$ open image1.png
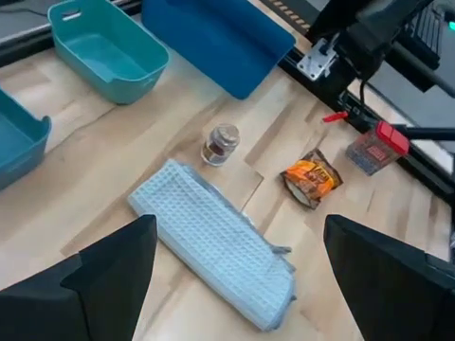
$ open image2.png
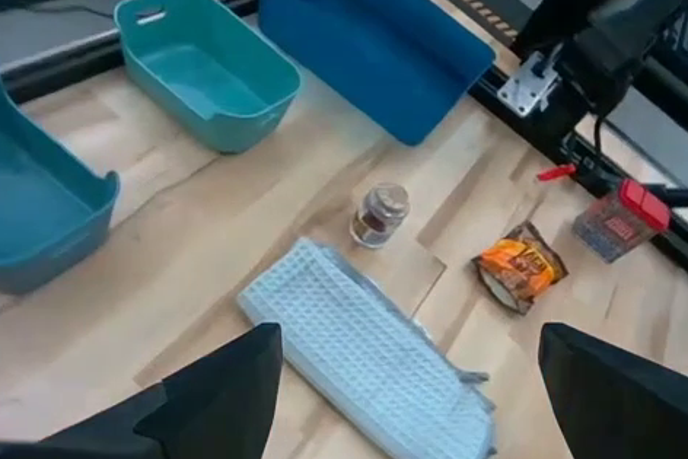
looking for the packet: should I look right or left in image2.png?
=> Right.
